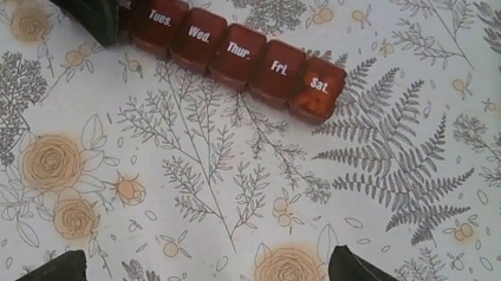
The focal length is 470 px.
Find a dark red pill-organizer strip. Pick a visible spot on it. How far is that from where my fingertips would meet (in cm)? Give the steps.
Where the fingertips would meet: pixel (207, 262), depth ≈ 14.9 cm
Dark red pill-organizer strip: pixel (288, 79), depth ≈ 30.0 cm
Forward = object depth − fingertip depth = 30.0 − 14.9 = 15.1 cm
Right of the fingertips ≈ 5.1 cm
Down from the fingertips ≈ -9.8 cm
Straight-line distance = √(forward² + right² + down²) = √(15.1² + 5.1² + (-9.8)²) = 18.7 cm
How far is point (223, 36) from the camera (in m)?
0.309
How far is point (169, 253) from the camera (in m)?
0.294
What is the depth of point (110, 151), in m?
0.308
